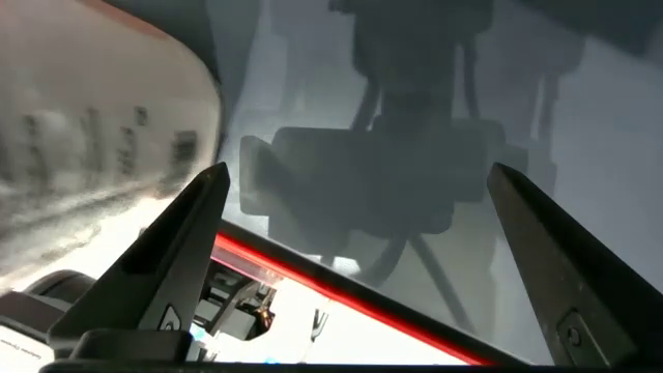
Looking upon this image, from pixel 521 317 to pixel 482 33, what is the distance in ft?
0.414

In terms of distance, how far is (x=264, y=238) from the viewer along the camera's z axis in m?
0.164

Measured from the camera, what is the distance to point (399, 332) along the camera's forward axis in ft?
0.542

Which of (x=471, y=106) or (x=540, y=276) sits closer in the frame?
(x=540, y=276)

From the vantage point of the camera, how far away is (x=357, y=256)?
0.520 ft

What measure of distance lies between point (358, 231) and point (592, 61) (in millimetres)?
115

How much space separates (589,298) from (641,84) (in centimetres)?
10.8

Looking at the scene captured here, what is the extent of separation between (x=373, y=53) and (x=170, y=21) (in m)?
0.088

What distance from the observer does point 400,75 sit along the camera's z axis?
5.49 inches

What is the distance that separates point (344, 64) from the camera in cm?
14.0

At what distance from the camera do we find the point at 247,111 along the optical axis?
0.147 metres

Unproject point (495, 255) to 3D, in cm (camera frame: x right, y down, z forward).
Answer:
(7.4, 3.2, 15.0)

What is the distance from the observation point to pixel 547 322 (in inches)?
3.53

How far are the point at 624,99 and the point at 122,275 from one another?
0.180 metres

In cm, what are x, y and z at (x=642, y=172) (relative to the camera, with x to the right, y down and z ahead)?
(12.8, -0.5, 13.8)

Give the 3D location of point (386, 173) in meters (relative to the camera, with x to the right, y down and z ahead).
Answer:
(0.025, -0.005, 0.149)

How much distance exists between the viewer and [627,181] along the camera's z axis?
139 millimetres

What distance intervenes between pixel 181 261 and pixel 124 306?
18 mm

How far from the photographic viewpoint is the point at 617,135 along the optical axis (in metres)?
0.136

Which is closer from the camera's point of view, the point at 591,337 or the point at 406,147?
the point at 591,337

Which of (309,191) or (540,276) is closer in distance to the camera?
(540,276)
